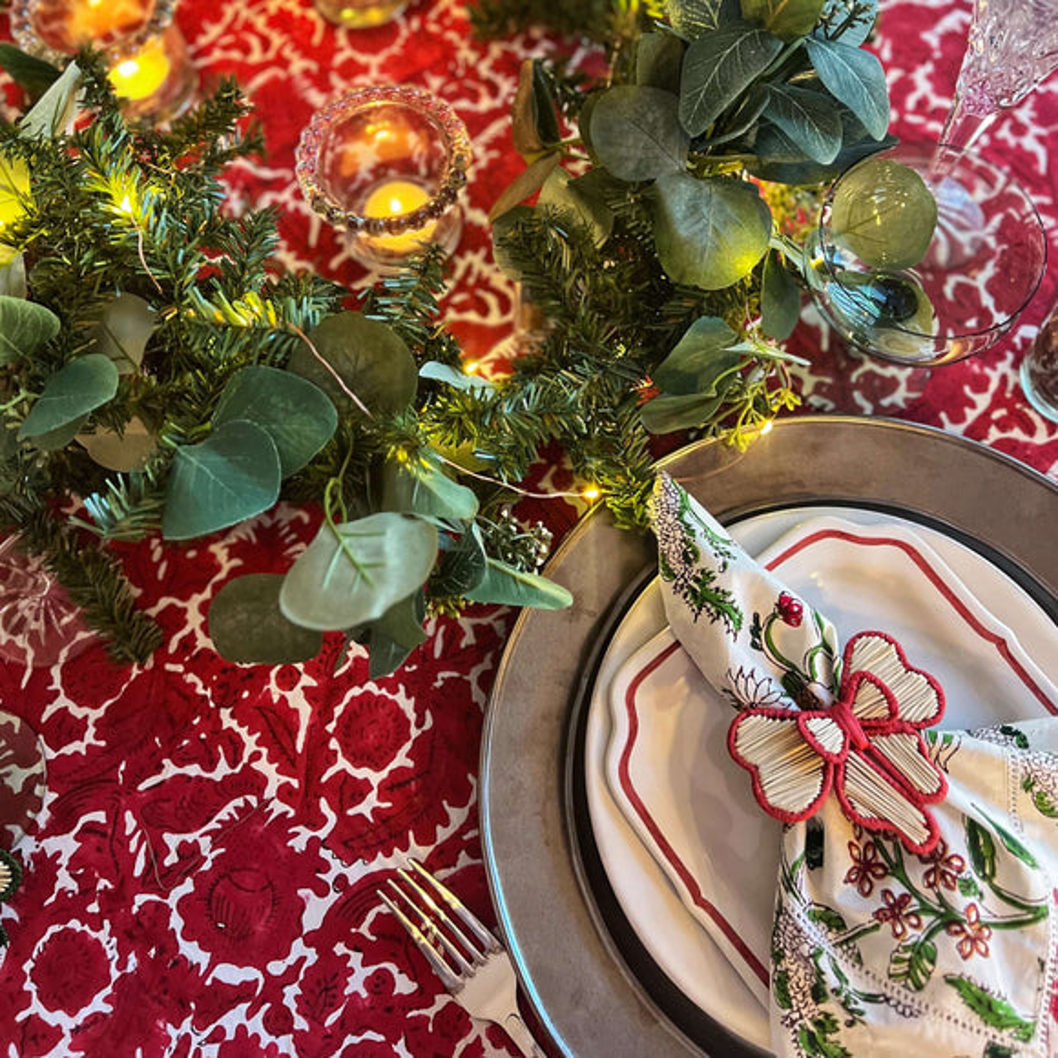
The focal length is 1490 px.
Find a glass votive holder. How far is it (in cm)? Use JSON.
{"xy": [387, 172], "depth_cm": 77.0}
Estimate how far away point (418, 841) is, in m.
0.668
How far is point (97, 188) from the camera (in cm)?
58.3
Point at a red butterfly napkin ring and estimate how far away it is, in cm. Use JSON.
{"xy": [852, 748], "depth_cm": 59.5}
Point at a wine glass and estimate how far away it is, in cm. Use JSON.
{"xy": [936, 270], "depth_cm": 74.0}
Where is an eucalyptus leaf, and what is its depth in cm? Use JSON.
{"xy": [358, 570], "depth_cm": 52.1}
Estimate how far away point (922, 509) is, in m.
0.673
